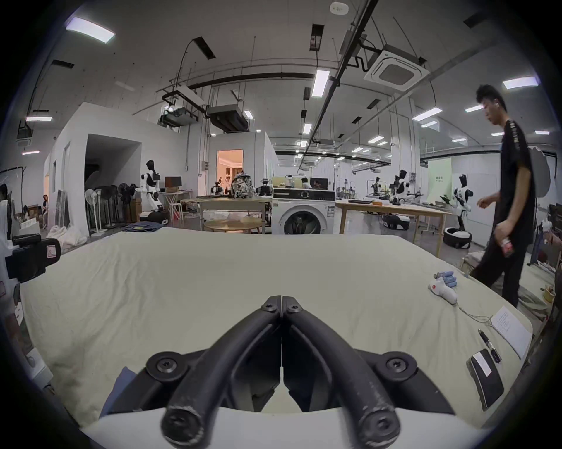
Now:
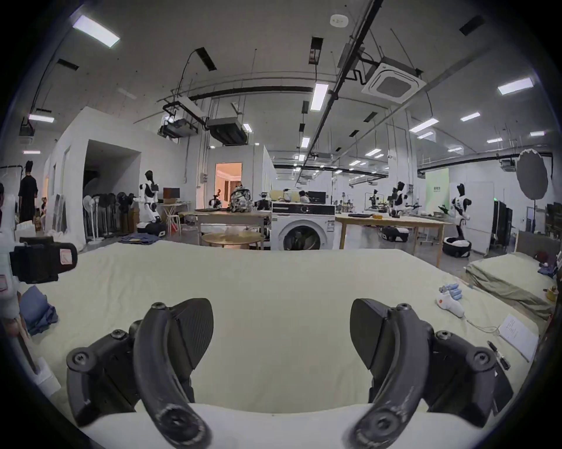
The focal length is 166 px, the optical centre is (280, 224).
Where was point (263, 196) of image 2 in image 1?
[265, 183]
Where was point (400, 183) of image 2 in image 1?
[403, 171]
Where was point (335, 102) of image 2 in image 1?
[337, 88]
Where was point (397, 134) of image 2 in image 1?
[401, 122]
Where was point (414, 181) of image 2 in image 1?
[417, 170]
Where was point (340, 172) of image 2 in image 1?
[342, 159]
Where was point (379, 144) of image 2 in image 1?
[382, 132]
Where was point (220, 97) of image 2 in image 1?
[220, 85]
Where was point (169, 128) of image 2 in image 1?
[169, 117]
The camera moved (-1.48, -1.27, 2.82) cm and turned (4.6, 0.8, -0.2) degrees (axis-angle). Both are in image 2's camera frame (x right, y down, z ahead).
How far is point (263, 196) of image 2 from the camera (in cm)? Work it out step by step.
In image 1: (265, 183)
Lens distortion: small
Without the rotation = (265, 183) rotated by (-4.6, -0.8, 0.2) degrees = (263, 197)
Shift in y = 197 - 196 = 1 px, too small to triangulate
Depth by eye ≈ 294.9 cm
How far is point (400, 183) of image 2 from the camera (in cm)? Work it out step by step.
In image 1: (403, 171)
Lens distortion: too large to triangulate
Depth by eye ≈ 350.6 cm
